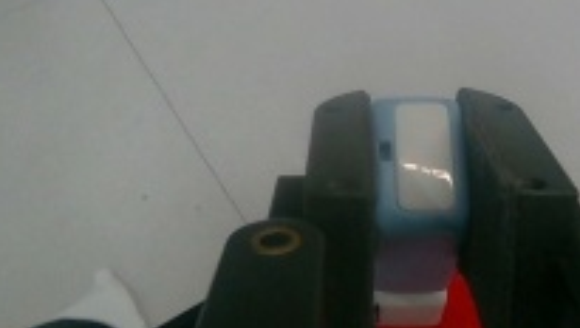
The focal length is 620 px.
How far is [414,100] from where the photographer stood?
0.096 meters

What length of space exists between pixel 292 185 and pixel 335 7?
0.380 feet

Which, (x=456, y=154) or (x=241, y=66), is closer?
(x=456, y=154)

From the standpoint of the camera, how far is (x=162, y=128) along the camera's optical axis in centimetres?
17.5

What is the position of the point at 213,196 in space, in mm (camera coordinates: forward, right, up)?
(163, -19, -8)

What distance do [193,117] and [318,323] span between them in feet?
0.399

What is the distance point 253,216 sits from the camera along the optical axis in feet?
0.524

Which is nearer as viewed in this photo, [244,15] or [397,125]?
[397,125]

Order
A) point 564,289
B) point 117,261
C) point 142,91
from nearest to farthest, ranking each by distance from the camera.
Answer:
point 564,289 → point 117,261 → point 142,91

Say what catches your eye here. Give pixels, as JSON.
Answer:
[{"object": "pale glossy window", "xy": [420, 159]}]

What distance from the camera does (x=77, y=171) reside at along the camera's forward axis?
17.0 centimetres

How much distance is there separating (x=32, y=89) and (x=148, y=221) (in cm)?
5.7

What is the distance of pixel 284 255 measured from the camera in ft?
0.234

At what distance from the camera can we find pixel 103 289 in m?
0.154

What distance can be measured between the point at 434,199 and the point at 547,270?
0.019 meters

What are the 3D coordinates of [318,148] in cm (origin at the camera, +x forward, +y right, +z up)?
(8.7, 0.4, 0.2)

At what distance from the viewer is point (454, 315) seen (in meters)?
0.125

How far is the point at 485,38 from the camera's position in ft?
0.595
